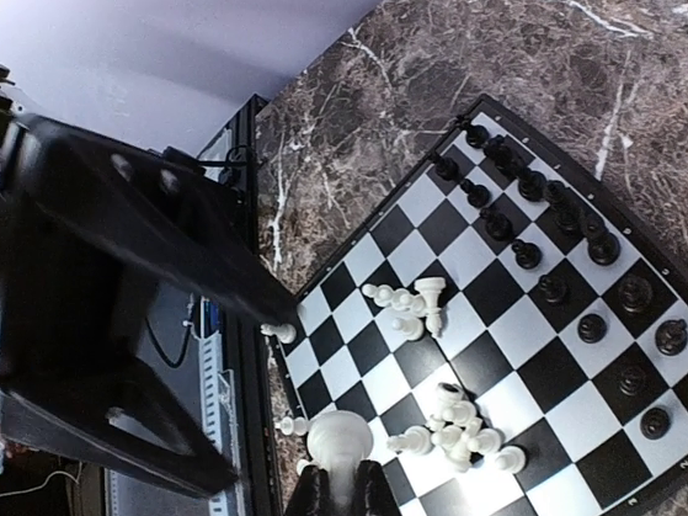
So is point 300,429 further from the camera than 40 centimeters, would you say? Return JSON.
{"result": false}

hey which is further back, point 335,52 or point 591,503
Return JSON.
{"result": "point 335,52"}

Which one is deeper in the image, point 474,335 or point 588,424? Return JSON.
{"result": "point 474,335"}

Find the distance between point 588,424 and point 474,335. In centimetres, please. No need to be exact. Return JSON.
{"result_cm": 9}

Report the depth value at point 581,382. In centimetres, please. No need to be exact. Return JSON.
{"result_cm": 19}

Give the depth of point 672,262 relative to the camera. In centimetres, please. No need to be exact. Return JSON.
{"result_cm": 17}

